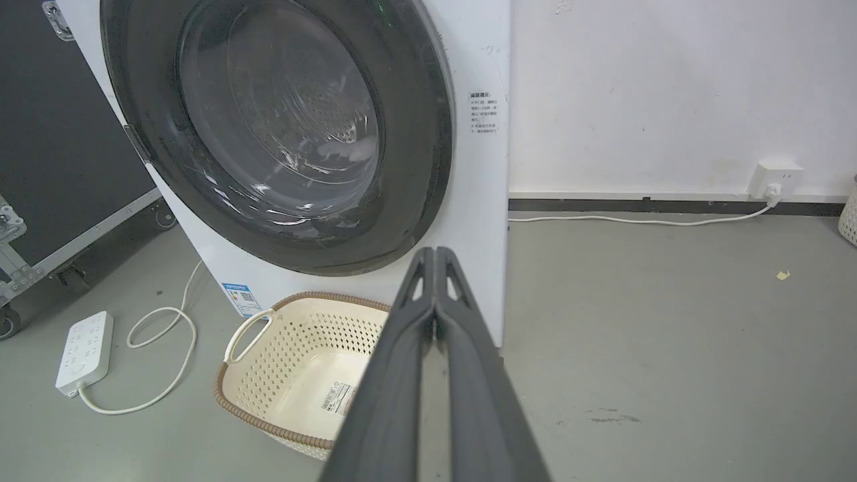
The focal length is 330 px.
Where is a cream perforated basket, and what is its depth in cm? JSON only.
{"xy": [286, 383], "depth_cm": 63.5}
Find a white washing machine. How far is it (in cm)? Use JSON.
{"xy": [310, 111], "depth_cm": 46.3}
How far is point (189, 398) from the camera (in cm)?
64.7
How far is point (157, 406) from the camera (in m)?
0.641
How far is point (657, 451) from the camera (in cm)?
48.4
